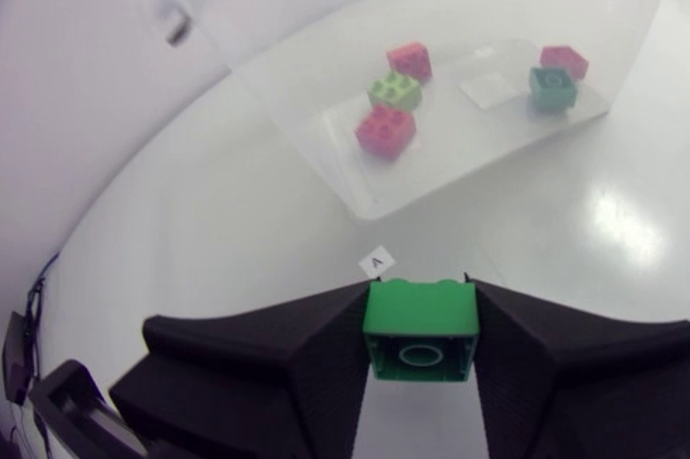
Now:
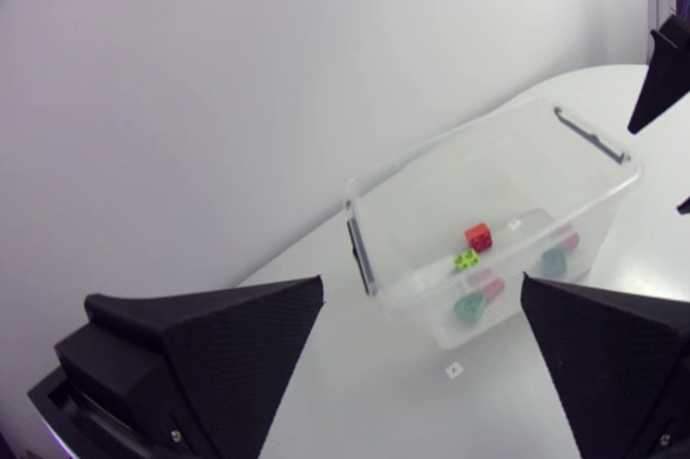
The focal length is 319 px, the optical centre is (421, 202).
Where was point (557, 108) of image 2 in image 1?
out of view
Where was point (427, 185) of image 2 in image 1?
out of view
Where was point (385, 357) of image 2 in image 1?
[261, 243]
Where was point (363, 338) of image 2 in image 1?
[234, 215]
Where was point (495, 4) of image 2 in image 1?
out of view
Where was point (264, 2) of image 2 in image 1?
out of view
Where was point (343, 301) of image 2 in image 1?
[220, 163]
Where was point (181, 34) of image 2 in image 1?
out of view
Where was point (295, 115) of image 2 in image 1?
out of view
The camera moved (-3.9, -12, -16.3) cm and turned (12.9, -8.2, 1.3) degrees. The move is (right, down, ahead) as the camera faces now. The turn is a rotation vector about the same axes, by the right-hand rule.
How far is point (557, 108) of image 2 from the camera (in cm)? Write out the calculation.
Same point in image 1: out of view, so can't triangulate
Estimated depth ~ 35.5 cm
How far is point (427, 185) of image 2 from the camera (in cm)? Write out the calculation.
Same point in image 1: out of view, so can't triangulate
Estimated depth ~ 37.8 cm
